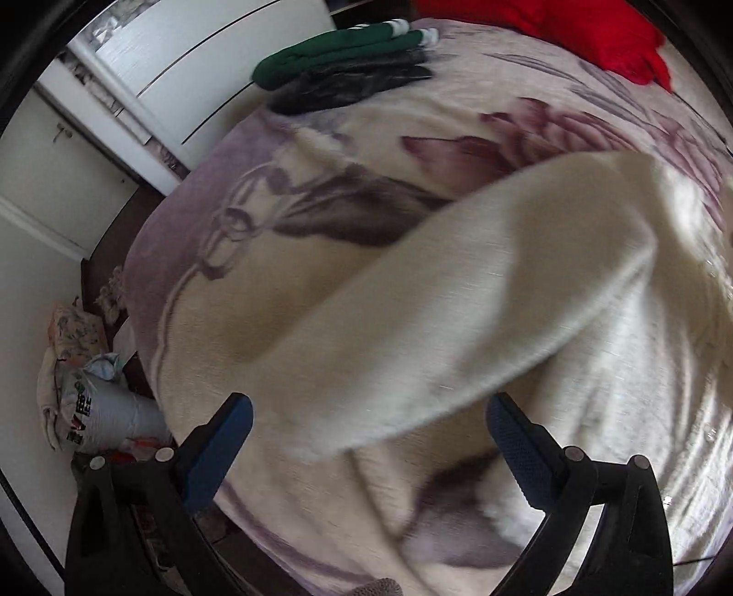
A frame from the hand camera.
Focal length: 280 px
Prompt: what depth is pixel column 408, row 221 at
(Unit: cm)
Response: 25.9 cm

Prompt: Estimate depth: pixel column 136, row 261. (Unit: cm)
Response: 38.9 cm

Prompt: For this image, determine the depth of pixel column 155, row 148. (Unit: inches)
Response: 26.4 in

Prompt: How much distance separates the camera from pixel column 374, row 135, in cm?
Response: 31.9 cm

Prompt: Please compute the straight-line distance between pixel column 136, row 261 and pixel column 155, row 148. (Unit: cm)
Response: 66.3 cm

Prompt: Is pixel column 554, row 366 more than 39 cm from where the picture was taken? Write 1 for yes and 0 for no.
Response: 0

